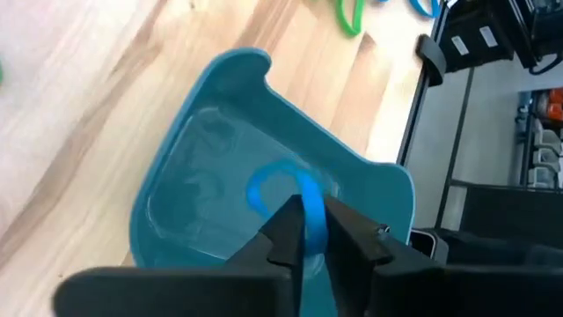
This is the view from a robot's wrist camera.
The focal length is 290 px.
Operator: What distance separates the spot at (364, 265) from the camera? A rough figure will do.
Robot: 6 cm
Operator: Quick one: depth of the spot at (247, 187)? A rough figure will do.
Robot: 18 cm
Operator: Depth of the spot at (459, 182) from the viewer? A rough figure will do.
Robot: 204 cm
